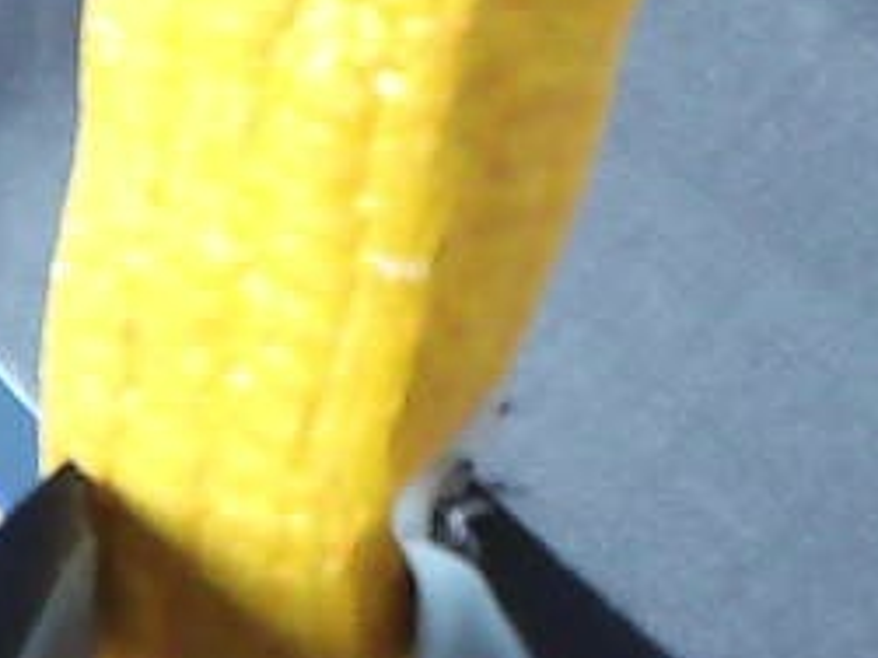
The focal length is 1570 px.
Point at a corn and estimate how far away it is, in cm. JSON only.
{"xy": [330, 169], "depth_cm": 10.4}
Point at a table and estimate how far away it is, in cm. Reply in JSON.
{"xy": [869, 383], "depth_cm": 42.0}
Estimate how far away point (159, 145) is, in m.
0.111
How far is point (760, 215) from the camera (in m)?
0.449
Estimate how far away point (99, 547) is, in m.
0.125
